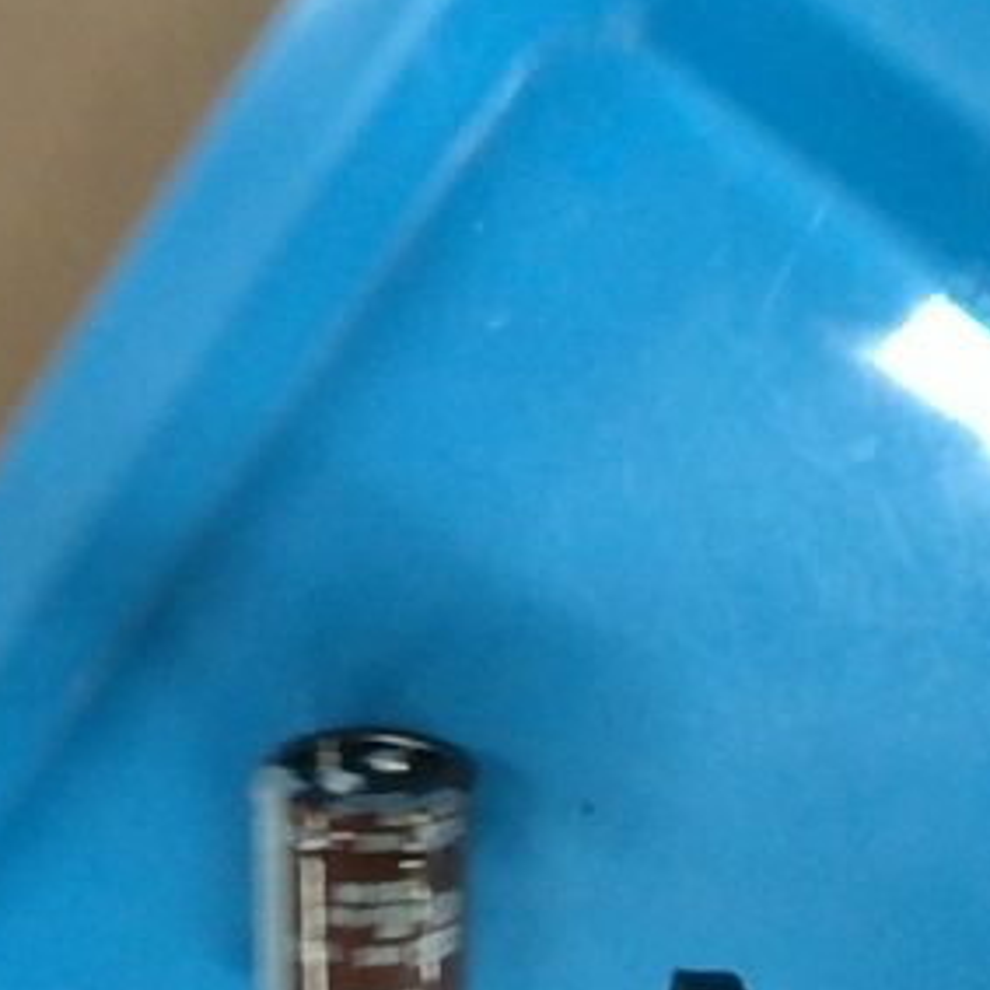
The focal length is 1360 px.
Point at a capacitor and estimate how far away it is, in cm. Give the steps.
Location: (362, 806)
Opposite edges: (260, 921), (463, 921)
Size in pixels = 463 − 260 = 203 px
Physical size ≈ 2.7 cm
Depth = focal length × physical size / size in pixels = 1360 × 2.7 / 203 = 18.1 cm
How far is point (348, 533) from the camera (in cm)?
19.3
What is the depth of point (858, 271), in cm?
17.6
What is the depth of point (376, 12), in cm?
14.9
